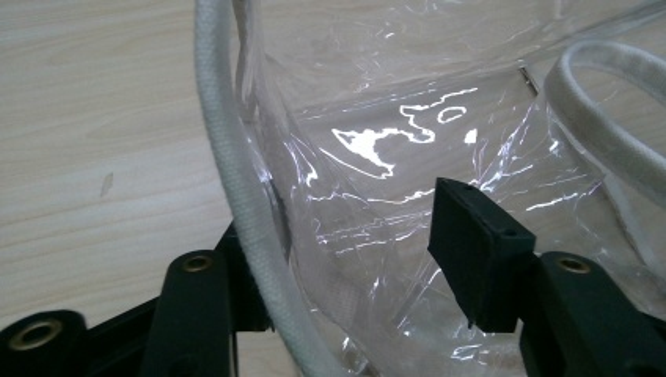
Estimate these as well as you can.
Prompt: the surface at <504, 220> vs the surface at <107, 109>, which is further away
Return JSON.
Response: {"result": "surface at <107, 109>"}

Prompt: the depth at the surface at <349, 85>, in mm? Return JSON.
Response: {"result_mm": 266}

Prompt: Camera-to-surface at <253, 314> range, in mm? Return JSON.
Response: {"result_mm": 76}

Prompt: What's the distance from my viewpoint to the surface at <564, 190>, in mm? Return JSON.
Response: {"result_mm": 253}

